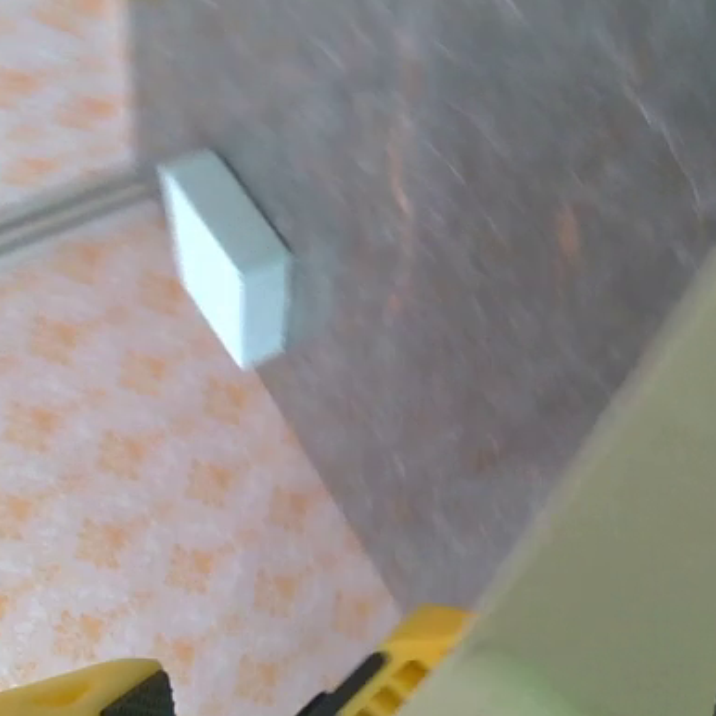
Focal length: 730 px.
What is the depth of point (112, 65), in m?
0.62
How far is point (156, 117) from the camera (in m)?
0.61
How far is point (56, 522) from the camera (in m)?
0.74
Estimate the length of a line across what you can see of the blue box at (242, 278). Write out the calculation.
True size ~ 16.6 cm
Opposite edges: (167, 164), (285, 342)
Size in pixels = sqrt((285 - 167)**2 + (342 - 164)**2) = 214 px
